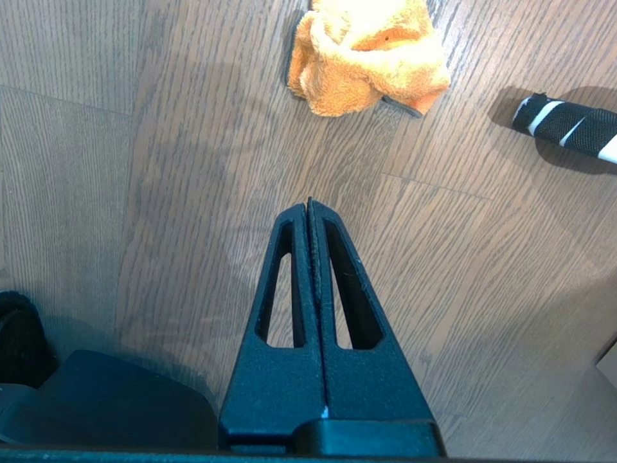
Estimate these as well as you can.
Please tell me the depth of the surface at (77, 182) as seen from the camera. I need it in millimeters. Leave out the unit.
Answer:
422
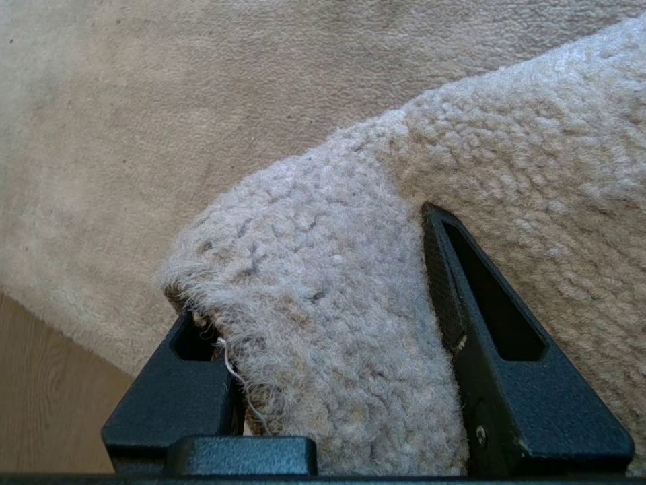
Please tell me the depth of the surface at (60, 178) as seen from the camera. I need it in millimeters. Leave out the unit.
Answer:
589
